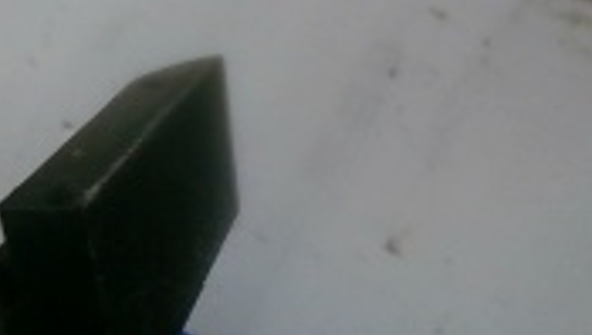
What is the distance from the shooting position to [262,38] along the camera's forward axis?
32.0 centimetres

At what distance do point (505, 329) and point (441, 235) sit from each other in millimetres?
51

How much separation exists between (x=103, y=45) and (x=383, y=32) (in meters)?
0.12

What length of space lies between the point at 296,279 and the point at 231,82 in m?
0.09

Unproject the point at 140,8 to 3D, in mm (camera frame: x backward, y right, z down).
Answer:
(-332, -67, -70)

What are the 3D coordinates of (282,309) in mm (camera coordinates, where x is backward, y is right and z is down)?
(-345, -4, 63)

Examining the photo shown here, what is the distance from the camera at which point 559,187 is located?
0.987ft

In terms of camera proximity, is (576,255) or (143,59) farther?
(143,59)

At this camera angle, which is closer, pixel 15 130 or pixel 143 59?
pixel 143 59

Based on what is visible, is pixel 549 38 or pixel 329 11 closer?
pixel 549 38

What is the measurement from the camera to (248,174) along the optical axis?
1.100 ft

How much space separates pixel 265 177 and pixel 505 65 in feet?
0.38

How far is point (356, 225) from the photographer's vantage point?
0.33 m

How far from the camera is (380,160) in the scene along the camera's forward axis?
1.044 feet

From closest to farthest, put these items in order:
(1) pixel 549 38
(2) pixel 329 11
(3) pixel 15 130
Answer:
(1) pixel 549 38 < (2) pixel 329 11 < (3) pixel 15 130

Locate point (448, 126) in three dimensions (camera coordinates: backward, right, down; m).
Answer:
(-0.308, 0.065, -0.017)

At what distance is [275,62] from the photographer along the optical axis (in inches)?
12.64

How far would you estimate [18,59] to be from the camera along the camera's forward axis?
0.35m

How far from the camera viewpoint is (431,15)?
0.30m

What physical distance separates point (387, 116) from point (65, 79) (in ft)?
0.48

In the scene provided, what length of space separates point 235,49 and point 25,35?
0.316 feet

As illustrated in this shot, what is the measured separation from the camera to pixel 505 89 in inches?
11.73

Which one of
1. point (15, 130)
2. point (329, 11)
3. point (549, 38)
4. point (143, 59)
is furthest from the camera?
point (15, 130)
